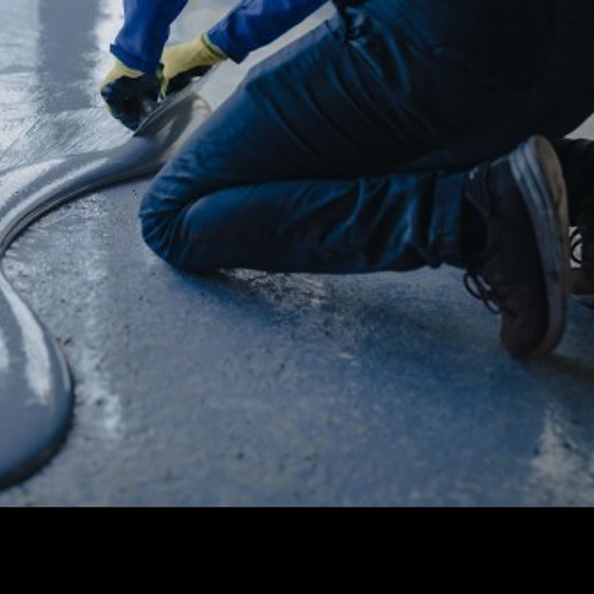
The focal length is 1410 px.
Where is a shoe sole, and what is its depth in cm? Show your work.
Location: (547, 229)
Opposite edges: (536, 137), (557, 344)
Apparent size = sqrt((557 - 536)^2 + (344 - 137)^2) = 208 px
Physical size: about 24.8 cm
Distance = focal length * physical size / apparent size = 1410 * 24.8 / 208 = 168.1 cm
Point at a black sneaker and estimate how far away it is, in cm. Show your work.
Location: (523, 247)
Opposite edges: (518, 148), (529, 355)
Apparent size = sqrt((529 - 518)^2 + (355 - 148)^2) = 207 px
Physical size: about 25.2 cm
Distance = focal length * physical size / apparent size = 1410 * 25.2 / 207 = 171.7 cm
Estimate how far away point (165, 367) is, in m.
1.742
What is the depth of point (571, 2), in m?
1.727
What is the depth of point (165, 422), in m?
1.626
